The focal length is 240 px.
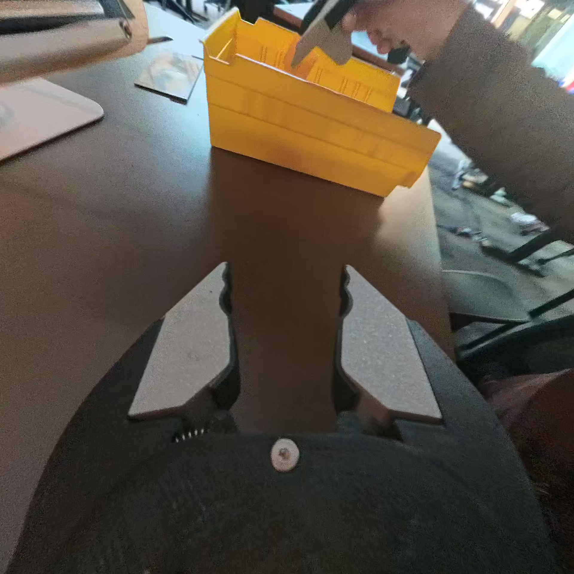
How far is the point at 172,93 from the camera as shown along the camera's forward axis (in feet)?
1.193

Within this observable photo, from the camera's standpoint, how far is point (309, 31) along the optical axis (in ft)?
0.963

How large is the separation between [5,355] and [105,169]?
0.190 meters

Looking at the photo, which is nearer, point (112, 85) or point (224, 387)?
point (224, 387)

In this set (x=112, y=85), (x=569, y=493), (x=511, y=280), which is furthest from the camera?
(x=511, y=280)

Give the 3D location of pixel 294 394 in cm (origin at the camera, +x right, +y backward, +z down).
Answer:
(0.6, -17.4, 7.8)

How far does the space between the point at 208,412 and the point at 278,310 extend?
14.4cm

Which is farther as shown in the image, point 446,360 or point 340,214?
point 340,214

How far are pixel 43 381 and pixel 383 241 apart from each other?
0.333m

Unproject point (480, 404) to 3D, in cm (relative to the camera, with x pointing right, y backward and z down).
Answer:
(5.1, -6.3, 3.1)

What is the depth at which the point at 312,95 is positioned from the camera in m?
0.262

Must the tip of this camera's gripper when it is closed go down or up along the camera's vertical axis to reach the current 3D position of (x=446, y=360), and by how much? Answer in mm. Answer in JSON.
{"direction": "down", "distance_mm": 37}

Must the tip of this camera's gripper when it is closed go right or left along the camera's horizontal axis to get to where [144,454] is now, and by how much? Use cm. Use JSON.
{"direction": "left", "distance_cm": 3.1}

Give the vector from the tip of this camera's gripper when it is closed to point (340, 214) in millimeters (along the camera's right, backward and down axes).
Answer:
(70, -162, -80)

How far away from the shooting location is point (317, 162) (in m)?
0.329

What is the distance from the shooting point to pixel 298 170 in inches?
13.45

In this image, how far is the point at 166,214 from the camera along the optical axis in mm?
235

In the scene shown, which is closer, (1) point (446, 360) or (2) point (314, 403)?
(1) point (446, 360)

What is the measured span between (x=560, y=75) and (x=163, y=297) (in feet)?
18.773

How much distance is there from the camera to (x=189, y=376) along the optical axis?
0.230ft

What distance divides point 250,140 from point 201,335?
30.4cm

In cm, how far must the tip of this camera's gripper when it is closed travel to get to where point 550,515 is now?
35.2

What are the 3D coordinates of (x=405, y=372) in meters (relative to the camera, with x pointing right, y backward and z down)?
(0.035, -0.071, 0.025)

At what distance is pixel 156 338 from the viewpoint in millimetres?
83

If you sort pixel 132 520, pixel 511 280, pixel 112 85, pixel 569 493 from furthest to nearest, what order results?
pixel 511 280, pixel 112 85, pixel 569 493, pixel 132 520

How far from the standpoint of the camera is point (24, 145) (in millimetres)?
227

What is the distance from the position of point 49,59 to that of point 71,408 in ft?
0.796
